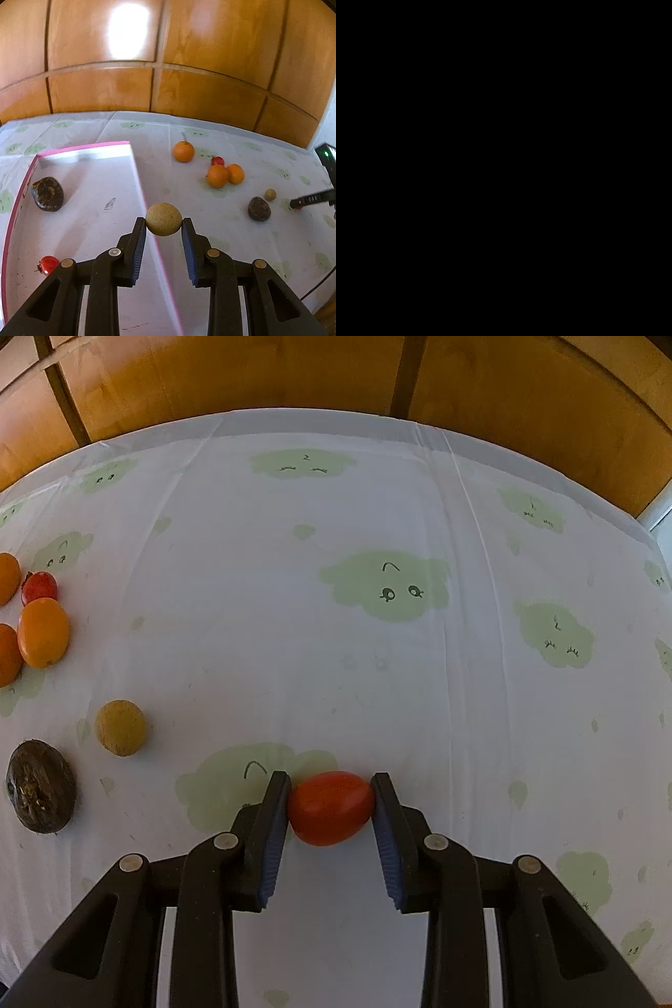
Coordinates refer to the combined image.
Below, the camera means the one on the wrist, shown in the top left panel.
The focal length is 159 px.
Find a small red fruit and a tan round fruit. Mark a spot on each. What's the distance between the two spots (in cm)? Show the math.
Small red fruit: pixel (46, 264), depth ≈ 11.3 cm
Tan round fruit: pixel (163, 218), depth ≈ 10.9 cm
Difference across the image ≈ 13.3 cm
Depth difference = 11.3 − 10.9 = 0.4 cm
Straight-line distance = √(difference across the image² + depth difference²) = √(13.3² + 0.4²) = 13.3 cm
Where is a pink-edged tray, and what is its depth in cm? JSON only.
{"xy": [116, 185], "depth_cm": 23.2}
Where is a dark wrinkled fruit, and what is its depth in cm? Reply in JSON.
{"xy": [47, 194], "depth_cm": 17.0}
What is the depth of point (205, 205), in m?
0.234
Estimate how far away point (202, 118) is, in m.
0.489
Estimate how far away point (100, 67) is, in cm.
35.9
